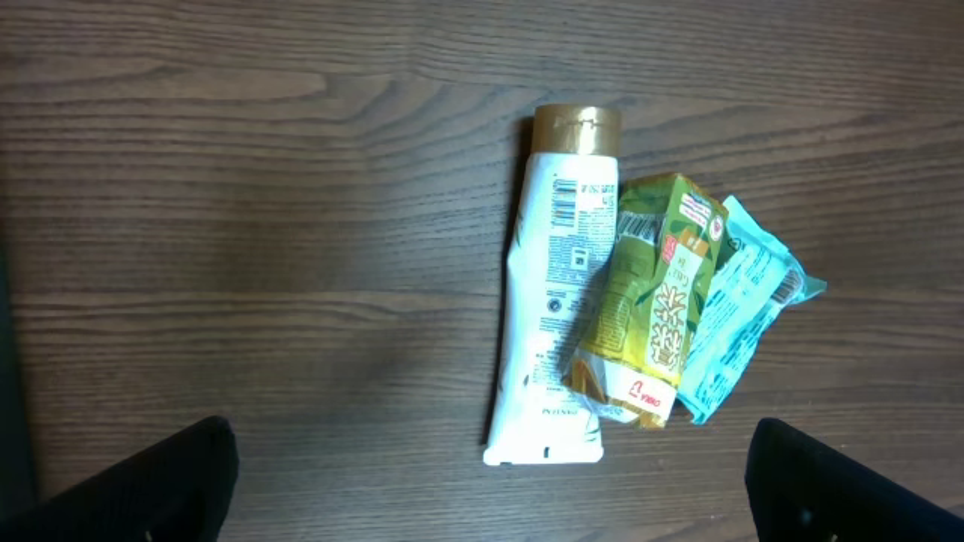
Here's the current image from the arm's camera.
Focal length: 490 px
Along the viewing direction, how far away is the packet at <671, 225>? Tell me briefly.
Maybe 25.6 centimeters.
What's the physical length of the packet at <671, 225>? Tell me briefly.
close to 13.2 centimeters
